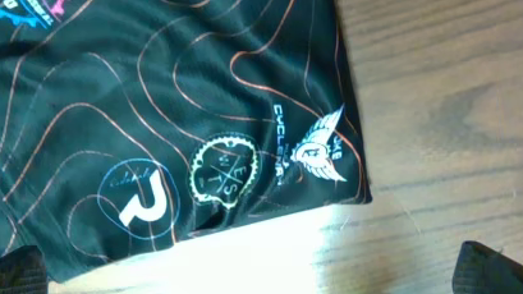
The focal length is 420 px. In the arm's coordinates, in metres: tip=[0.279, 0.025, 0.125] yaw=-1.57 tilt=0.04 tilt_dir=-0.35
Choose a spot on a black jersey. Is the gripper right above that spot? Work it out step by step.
Black jersey: at (101, 113)
Going straight down, the gripper lands at: (244, 102)
Gap right in the picture ≈ -0.073 m
Gap up in the picture ≈ -0.006 m
Picture right, in the arm's axes = (cos(yaw), sin(yaw)) = (cos(-1.57), sin(-1.57)) = (0.001, -1.000)
Picture up, in the arm's axes = (-sin(yaw), cos(yaw)) = (1.000, 0.001)
Move = gap right · picture right + gap up · picture up = -0.073 · (0.001, -1.000) + (-0.006) · (1.000, 0.001) = (-0.006, 0.073) m
Target = tip + move = (0.279, 0.025) + (-0.006, 0.073) = (0.273, 0.098) m
Distance to move = √((-0.006)² + 0.073²) = 0.073 m
Lined up (within 0.02 m)? 0.073 ≥ 0.02, so no
